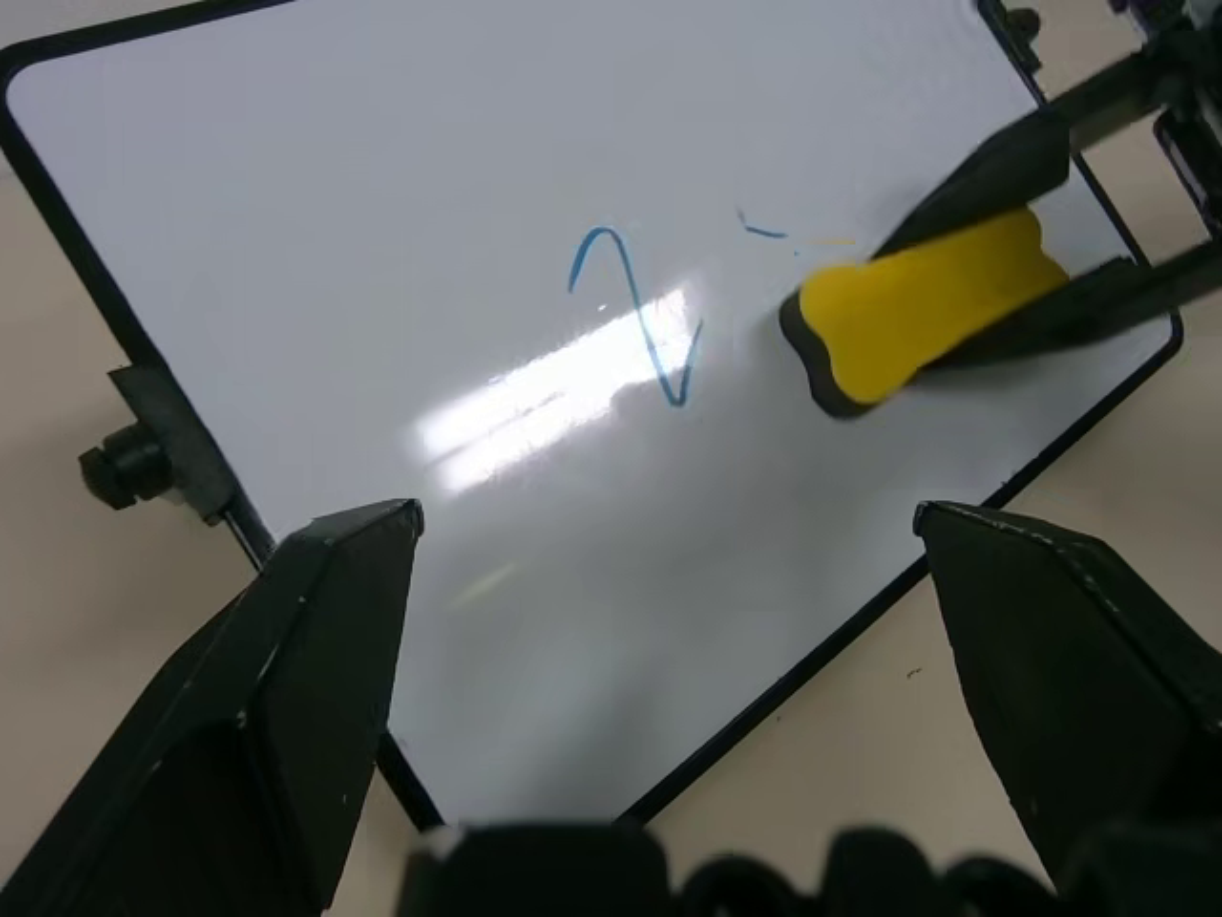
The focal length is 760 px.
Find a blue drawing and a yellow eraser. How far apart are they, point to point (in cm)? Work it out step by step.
Blue drawing: pixel (676, 400), depth ≈ 18.1 cm
Yellow eraser: pixel (871, 323), depth ≈ 17.8 cm
Difference in the image plane ≈ 4.9 cm
Depth difference = 18.1 - 17.8 = 0.3 cm
Straight-line distance = √(difference in the image plane² + depth difference²) = √(4.9² + 0.3²) = 4.9 cm
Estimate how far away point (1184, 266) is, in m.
0.164
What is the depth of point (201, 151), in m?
0.155
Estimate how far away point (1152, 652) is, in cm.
6.4
